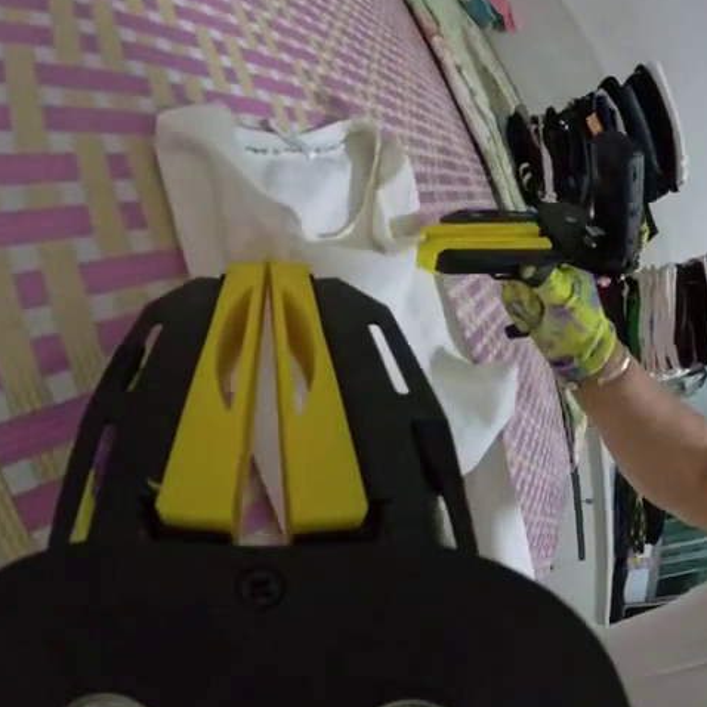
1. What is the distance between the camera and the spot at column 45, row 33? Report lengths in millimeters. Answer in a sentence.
The spot at column 45, row 33 has a depth from the camera of 123 millimeters.
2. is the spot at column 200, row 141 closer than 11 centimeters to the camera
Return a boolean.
false
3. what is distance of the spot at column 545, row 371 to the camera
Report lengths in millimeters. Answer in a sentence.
The camera sees the spot at column 545, row 371 at a depth of 884 millimeters.
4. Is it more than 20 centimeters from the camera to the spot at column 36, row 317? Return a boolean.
false
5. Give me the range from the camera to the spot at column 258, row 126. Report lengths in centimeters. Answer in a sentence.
Measured from the camera, the spot at column 258, row 126 is 24.8 centimeters away.
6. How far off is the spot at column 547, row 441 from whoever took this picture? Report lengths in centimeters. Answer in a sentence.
Relative to the camera, the spot at column 547, row 441 sits at a depth of 79.3 centimeters.
